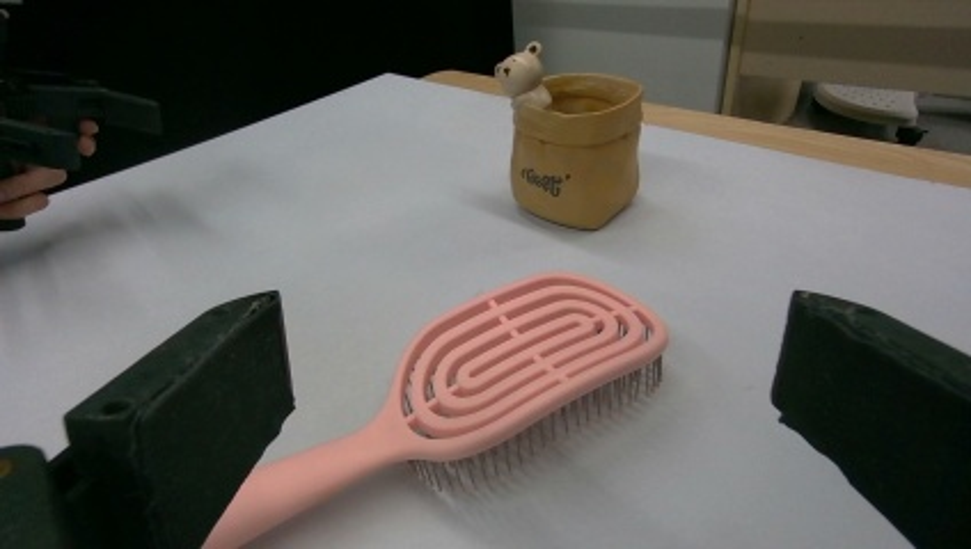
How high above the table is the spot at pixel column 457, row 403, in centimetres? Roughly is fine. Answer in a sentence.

The spot at pixel column 457, row 403 is 3 cm above the table.

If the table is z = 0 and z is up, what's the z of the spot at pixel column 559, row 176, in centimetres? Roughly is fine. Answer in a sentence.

The spot at pixel column 559, row 176 is 4 cm above the table.

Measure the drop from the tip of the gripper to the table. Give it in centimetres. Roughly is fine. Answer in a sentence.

The fingertips are 10 cm off the table.

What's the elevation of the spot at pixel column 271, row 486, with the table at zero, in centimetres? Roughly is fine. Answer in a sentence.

Measured up from the table, the spot at pixel column 271, row 486 is at 3 cm.

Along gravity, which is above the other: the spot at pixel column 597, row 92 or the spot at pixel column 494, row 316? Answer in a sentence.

Of the spot at pixel column 597, row 92 and the spot at pixel column 494, row 316, the spot at pixel column 597, row 92 is higher.

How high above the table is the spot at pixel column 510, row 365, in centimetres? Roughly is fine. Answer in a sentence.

The spot at pixel column 510, row 365 is 3 cm above the table.

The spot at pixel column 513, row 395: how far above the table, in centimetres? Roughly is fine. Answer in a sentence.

Measured up from the table, the spot at pixel column 513, row 395 is at 4 cm.

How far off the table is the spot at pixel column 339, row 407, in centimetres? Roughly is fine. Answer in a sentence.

The spot at pixel column 339, row 407 is 0 cm above the table.

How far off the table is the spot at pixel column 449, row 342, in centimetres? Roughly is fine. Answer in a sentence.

Relative to the table, the height of the spot at pixel column 449, row 342 is 3 cm.

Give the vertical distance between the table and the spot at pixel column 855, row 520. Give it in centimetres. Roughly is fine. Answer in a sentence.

Measured up from the table, the spot at pixel column 855, row 520 is at 0 cm.

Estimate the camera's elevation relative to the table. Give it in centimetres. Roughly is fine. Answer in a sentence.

The camera is 18 cm above the table.

